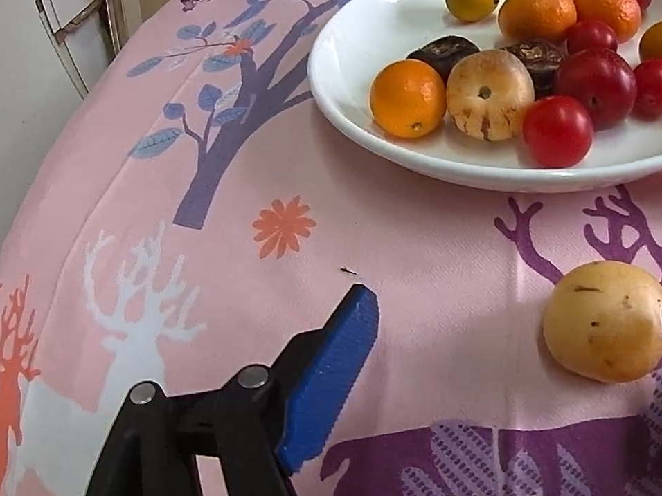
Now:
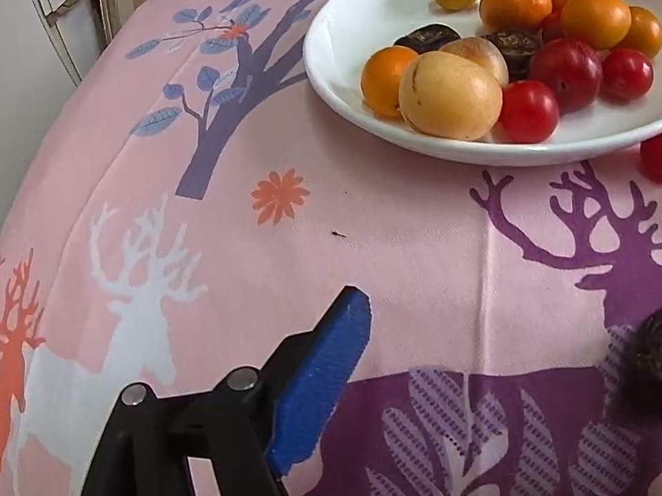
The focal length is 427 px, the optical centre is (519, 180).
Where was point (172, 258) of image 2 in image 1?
[168, 292]
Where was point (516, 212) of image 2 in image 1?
[547, 243]
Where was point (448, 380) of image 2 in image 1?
[475, 437]
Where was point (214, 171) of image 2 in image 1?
[213, 198]
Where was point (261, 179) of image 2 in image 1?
[263, 208]
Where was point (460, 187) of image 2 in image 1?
[483, 217]
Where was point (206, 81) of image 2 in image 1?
[208, 100]
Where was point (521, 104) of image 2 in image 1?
[551, 122]
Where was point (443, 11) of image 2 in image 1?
[459, 23]
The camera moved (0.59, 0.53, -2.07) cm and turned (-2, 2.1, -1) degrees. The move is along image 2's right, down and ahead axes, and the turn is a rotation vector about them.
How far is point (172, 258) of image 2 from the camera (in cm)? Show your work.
Match in image 1: (168, 292)
Lens distortion: too large to triangulate
Depth ≈ 15.8 cm
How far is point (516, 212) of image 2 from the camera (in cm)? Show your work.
Match in image 1: (547, 243)
Lens distortion: small
Without the rotation = (547, 243) rotated by (2, -2.1, 1) degrees = (530, 228)
Parallax in y = 228 − 212 = 16 px
Pixels from centre = 228 − 180 = 48 px
Depth = (focal length × move down − pixels from centre × move ahead) / parallax = (427 × 0.53 − 48 × (-2.07)) / 16 = (226.31 − (-99.36)) / 16 = 325.67 / 16 = 20.4 cm
